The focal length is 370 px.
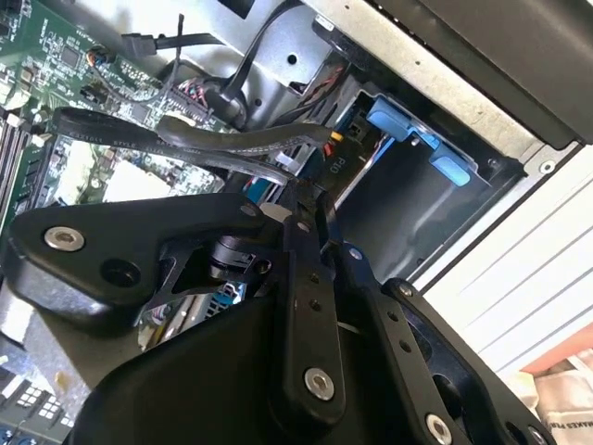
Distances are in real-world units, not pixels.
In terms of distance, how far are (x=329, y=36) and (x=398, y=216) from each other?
0.109 metres

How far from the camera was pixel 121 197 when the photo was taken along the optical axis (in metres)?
0.308

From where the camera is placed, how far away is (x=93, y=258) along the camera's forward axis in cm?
6.9

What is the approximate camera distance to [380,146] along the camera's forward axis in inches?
6.28

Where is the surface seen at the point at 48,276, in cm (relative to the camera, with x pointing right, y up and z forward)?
(-4.2, -0.9, 6.2)

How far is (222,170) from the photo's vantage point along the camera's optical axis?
0.292 metres

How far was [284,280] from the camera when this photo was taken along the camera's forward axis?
3.52 inches

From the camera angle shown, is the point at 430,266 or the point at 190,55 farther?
the point at 190,55

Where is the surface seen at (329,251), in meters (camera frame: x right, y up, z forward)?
(0.011, -0.010, 0.121)

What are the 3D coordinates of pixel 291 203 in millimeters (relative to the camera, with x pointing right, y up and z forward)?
(-1, 6, 131)

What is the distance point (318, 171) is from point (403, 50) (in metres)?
0.054

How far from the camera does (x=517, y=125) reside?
0.406 ft

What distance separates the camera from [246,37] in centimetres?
17.9

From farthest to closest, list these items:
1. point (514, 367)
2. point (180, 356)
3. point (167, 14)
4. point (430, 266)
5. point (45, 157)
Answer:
point (514, 367)
point (45, 157)
point (167, 14)
point (430, 266)
point (180, 356)

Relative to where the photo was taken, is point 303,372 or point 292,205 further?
point 292,205

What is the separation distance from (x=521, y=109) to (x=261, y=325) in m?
0.110

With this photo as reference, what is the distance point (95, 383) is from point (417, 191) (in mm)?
187

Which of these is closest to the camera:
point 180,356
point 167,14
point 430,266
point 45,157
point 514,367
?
point 180,356

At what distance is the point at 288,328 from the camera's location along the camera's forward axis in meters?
0.074

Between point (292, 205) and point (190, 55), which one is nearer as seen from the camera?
point (292, 205)

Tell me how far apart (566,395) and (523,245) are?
33.2 cm

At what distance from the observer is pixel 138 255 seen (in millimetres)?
74
